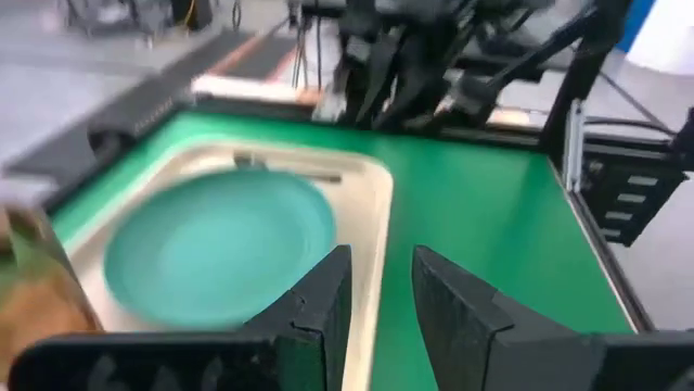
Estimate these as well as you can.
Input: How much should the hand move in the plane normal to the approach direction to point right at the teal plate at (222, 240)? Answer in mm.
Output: 174 left, 147 down
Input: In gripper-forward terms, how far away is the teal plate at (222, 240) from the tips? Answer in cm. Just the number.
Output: 30.4
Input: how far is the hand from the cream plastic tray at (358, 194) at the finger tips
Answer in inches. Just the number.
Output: 17.2
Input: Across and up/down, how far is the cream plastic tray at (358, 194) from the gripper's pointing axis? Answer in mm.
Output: 1 right, 126 down
